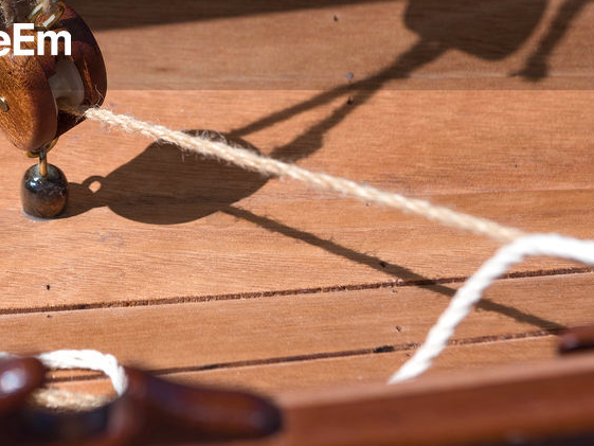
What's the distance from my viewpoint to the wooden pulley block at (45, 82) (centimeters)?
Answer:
Approximately 101.1 cm
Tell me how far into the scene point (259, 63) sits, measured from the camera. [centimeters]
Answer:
Approximately 126.4 cm
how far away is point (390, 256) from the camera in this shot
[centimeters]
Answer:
Approximately 113.1 cm
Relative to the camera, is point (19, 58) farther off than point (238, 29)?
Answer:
No
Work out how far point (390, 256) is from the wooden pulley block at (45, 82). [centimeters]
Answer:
Approximately 32.0 cm
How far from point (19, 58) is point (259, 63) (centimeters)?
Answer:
Approximately 32.1 cm
